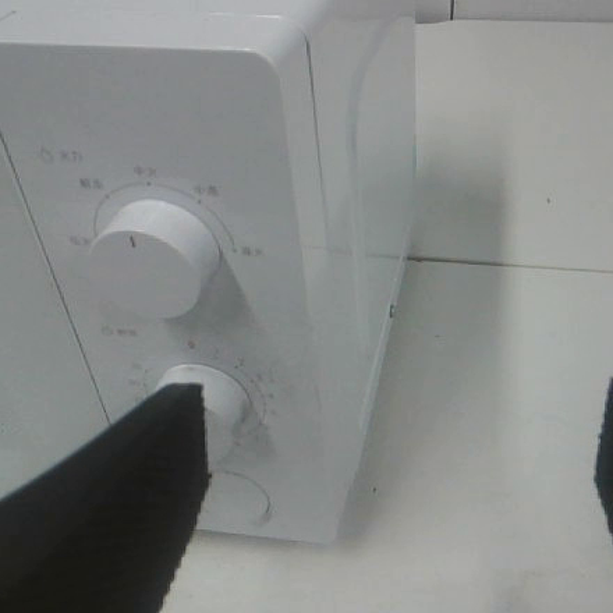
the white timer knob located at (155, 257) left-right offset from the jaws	7.5 centimetres to the left
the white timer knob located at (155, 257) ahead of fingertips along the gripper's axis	10.5 centimetres
